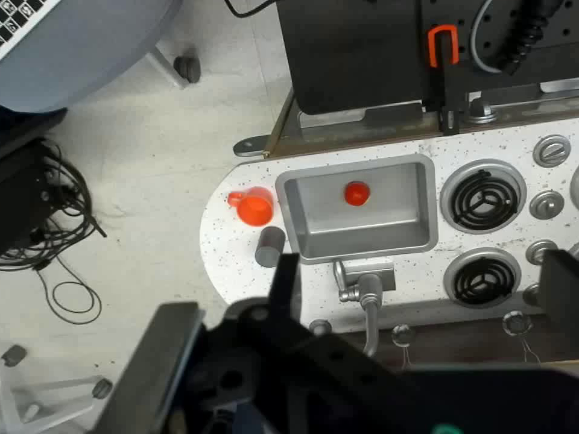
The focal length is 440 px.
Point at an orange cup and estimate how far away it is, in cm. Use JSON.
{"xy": [253, 201], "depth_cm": 69.7}
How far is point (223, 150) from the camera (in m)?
1.277
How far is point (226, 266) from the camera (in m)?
0.807
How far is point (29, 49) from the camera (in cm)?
71.2
